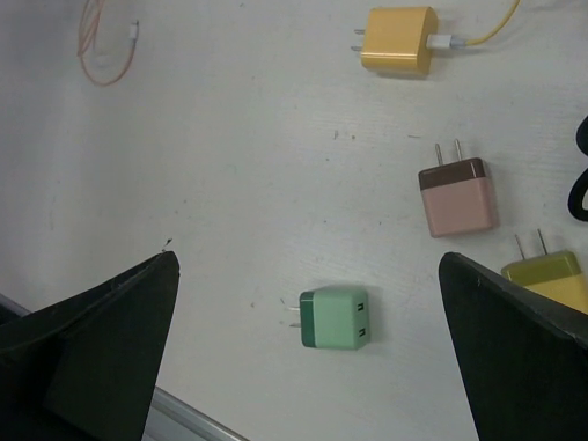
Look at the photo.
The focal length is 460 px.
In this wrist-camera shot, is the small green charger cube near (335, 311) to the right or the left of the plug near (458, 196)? Left.
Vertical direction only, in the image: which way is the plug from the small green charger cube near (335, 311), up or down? Up.
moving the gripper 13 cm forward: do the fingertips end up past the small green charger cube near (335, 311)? Yes.
